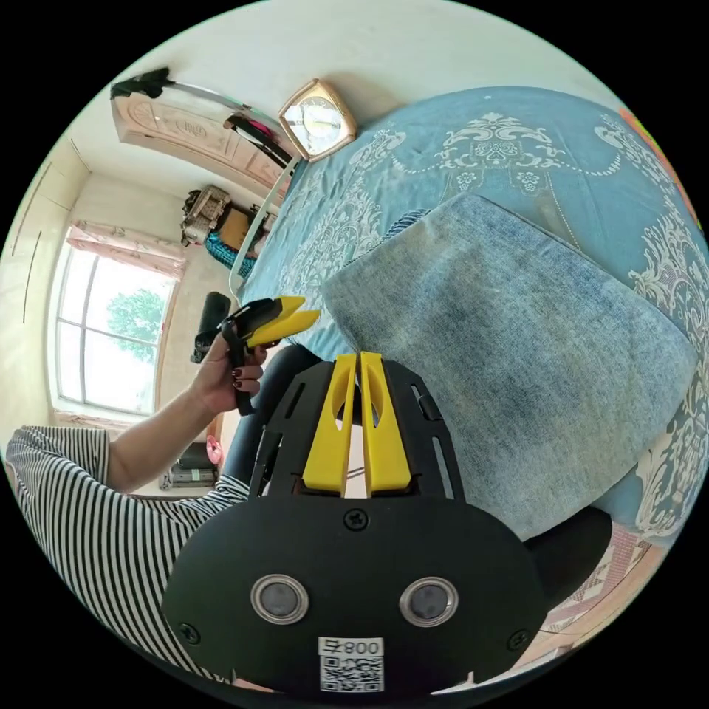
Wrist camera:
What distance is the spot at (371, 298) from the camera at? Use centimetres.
Around 24 centimetres
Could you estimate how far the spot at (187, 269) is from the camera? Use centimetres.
Around 219 centimetres
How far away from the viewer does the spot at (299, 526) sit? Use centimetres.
Around 4 centimetres
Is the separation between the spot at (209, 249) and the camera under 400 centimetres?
Yes
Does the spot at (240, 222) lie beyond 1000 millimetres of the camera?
Yes
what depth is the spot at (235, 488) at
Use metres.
Around 0.34 metres
